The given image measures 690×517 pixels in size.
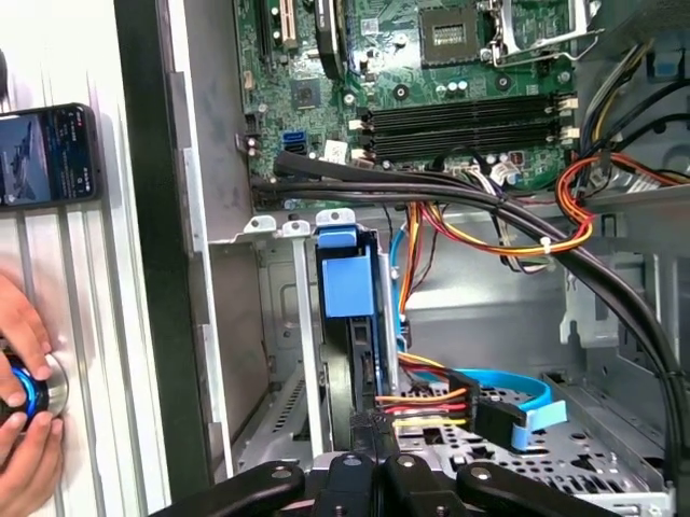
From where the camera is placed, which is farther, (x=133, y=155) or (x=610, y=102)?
(x=610, y=102)

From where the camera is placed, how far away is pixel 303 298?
0.194 meters

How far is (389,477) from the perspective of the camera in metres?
0.110

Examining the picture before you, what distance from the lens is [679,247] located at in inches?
8.37

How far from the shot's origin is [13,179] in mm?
353

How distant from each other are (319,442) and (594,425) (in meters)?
0.164

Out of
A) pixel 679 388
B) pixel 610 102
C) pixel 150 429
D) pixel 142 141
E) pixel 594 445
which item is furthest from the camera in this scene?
pixel 150 429

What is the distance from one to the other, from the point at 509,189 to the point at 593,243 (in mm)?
70

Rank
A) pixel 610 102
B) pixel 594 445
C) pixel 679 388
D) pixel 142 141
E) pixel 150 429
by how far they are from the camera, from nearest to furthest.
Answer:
pixel 142 141 → pixel 679 388 → pixel 594 445 → pixel 610 102 → pixel 150 429

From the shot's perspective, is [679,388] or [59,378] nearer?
[679,388]

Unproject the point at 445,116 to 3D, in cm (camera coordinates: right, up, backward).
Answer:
(7.4, 10.8, -31.3)

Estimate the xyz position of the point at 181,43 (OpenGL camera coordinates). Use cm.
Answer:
(-6.9, 9.3, -17.8)

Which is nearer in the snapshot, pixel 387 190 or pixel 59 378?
pixel 387 190

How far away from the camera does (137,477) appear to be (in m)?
0.376

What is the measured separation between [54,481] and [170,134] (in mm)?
351

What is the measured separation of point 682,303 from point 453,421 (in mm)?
140

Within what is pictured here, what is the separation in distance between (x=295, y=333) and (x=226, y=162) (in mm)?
146

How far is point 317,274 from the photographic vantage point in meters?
0.194

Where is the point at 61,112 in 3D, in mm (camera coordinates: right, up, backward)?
(-231, 123, -344)

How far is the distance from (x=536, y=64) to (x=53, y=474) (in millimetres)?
508

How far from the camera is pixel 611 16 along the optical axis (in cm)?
26.7

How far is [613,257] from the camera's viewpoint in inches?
10.82

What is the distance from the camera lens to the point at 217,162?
0.901 feet
